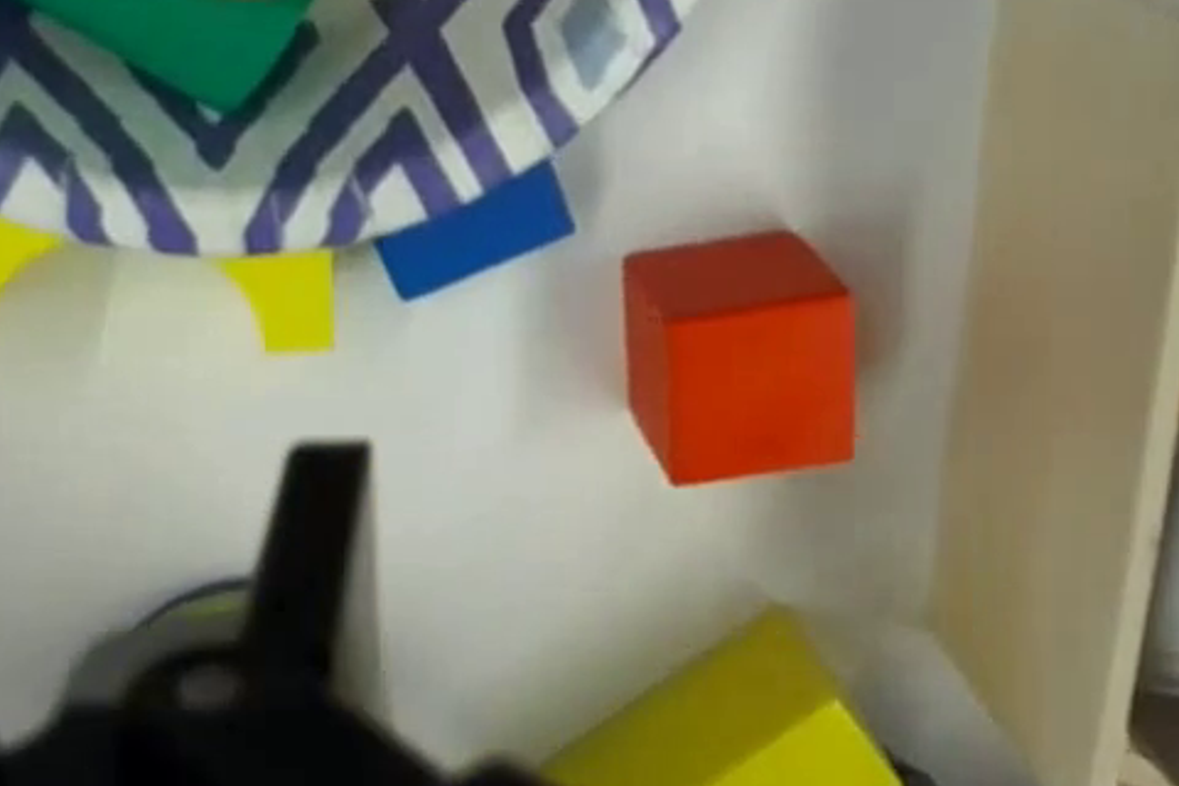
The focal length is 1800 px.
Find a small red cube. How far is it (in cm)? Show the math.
Pixel: (735, 305)
Endpoints: (727, 242), (758, 476)
Apparent span = sqrt((758 - 727)^2 + (476 - 242)^2) = 236 px
Actual span: about 3.8 cm
Depth = focal length * actual span / apparent span = 1800 * 3.8 / 236 = 29.0 cm
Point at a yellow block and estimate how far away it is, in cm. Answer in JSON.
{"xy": [735, 755], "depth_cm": 30.7}
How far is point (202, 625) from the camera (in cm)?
29.6
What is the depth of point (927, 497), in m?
0.33
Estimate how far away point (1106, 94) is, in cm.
26.1
